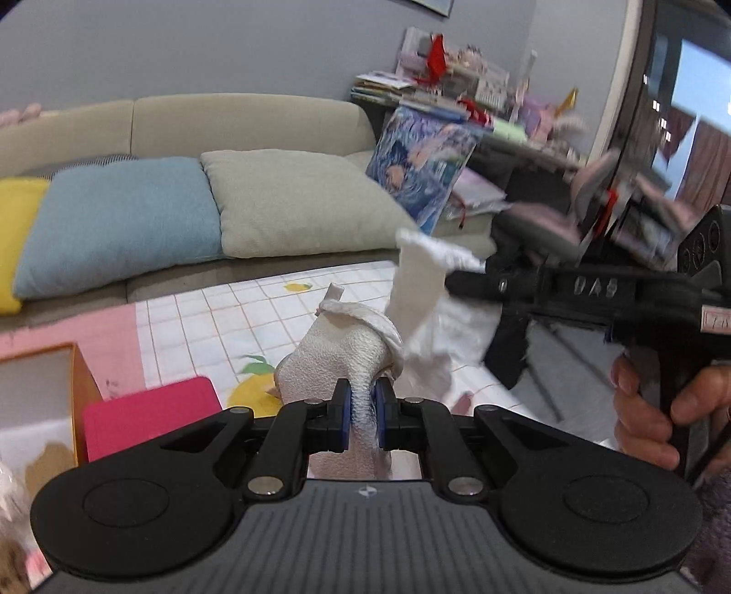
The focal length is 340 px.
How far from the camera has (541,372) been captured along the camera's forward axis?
1164 millimetres

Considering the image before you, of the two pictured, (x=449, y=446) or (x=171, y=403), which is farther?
(x=171, y=403)

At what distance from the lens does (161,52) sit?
80.4 centimetres

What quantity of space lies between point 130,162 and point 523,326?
3.767ft

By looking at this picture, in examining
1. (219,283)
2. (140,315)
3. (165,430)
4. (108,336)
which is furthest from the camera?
(219,283)

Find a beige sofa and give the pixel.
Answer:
(247,117)

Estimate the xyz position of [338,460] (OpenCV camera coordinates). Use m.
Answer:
(-0.012, 0.063, 0.131)

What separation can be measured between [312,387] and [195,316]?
1.251 feet

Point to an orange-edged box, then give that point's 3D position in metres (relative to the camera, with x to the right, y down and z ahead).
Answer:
[80,389], at (-0.253, 0.072, 0.214)

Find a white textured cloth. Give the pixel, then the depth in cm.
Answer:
[341,352], 15.3 cm

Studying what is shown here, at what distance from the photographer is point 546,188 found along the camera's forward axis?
1802 millimetres

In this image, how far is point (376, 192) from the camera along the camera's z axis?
2.491ft

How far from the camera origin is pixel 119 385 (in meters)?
0.33

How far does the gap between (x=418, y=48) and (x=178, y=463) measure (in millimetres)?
1819

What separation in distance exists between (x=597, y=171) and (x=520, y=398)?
3.191ft

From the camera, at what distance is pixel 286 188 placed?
648 mm

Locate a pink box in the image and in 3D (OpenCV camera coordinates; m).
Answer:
(151, 416), at (-0.160, 0.081, 0.207)

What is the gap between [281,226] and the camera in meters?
0.58

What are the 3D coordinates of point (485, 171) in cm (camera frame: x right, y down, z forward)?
(64.0, -73.9, 169.2)

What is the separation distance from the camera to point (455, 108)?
3.419 feet

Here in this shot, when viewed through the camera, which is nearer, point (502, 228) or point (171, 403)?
point (171, 403)

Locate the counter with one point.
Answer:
[219,315]
